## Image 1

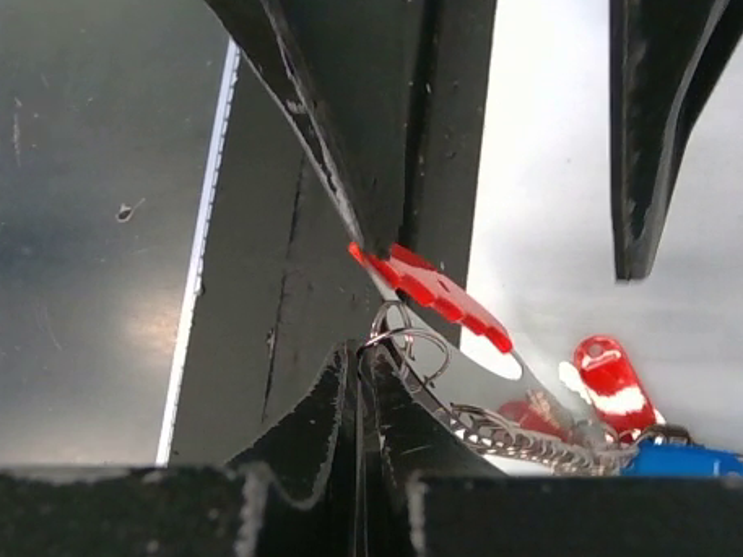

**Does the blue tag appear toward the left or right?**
right

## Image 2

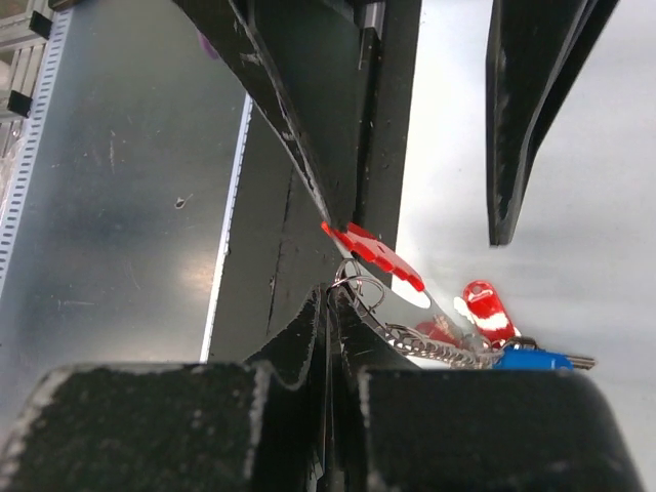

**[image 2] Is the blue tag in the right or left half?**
right

